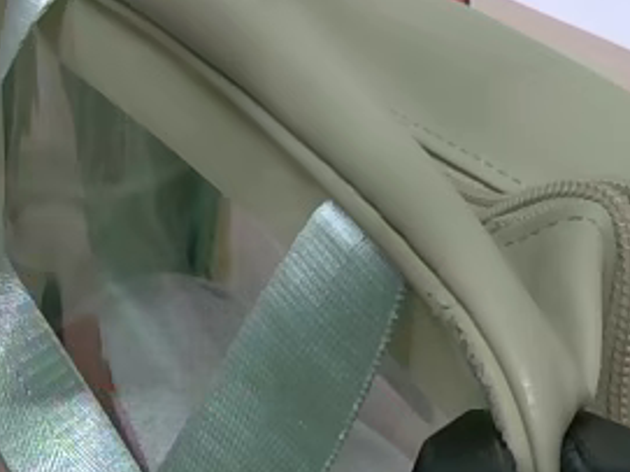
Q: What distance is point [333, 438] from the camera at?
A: 11.7 centimeters
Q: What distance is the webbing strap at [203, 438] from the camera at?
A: 12.8 centimeters
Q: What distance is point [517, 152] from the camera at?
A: 14.4 centimeters
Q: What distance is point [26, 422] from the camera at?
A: 19.5 centimeters
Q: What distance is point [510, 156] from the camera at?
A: 14.2 centimeters
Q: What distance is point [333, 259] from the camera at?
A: 10.9 centimeters
